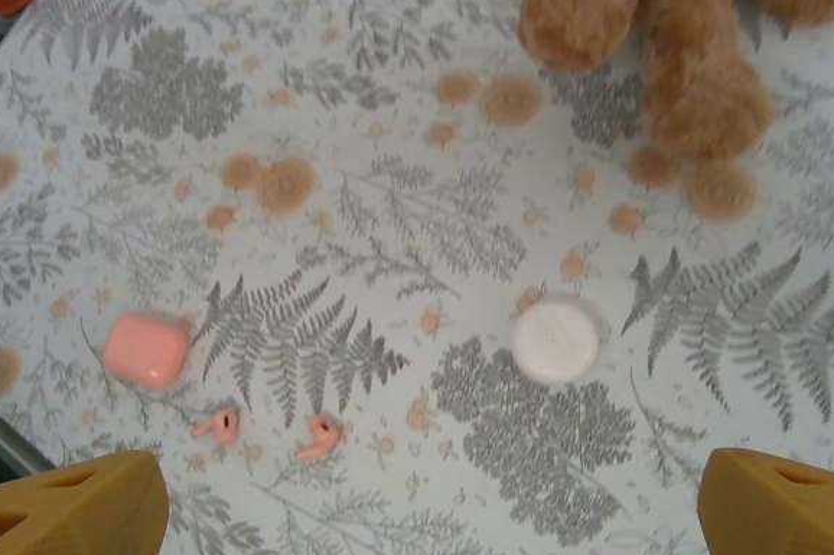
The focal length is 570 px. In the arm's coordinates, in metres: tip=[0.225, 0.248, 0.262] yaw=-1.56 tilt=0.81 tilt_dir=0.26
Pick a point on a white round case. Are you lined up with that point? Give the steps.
White round case: pixel (554, 338)
Going straight down, the gripper lands at: (544, 464)
Gap right in the picture ≈ 0.012 m
Gap up in the picture ≈ 0.068 m
Picture right, in the arm's axes = (cos(yaw), sin(yaw)) = (cos(-1.56), sin(-1.56)) = (0.011, -1.000)
Picture up, in the arm's axes = (-sin(yaw), cos(yaw)) = (1.000, 0.011)
Move = gap right × picture right + gap up × picture up = 0.012 × (0.011, -1.000) + 0.068 × (1.000, 0.011) = (0.068, -0.011) m
Target = tip + move = (0.225, 0.248) + (0.068, -0.011) = (0.293, 0.237) m
Length of the move = √(0.068² + (-0.011)²) = 0.069 m
Lined up (within 0.02 m)? 0.069 ≥ 0.02, so no
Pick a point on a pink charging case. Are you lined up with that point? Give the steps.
Pink charging case: pixel (146, 351)
Going straight down, the gripper lands at: (544, 464)
Gap right in the picture ≈ -0.260 m
Gap up in the picture ≈ 0.074 m
Picture right, in the arm's axes = (cos(yaw), sin(yaw)) = (cos(-1.56), sin(-1.56)) = (0.011, -1.000)
Picture up, in the arm's axes = (-sin(yaw), cos(yaw)) = (1.000, 0.011)
Move = gap right × picture right + gap up × picture up = -0.260 × (0.011, -1.000) + 0.074 × (1.000, 0.011) = (0.071, 0.261) m
Target = tip + move = (0.225, 0.248) + (0.071, 0.261) = (0.296, 0.509) m
Length of the move = √(0.071² + 0.261²) = 0.270 m
Lined up (within 0.02 m)? 0.270 ≥ 0.02, so no
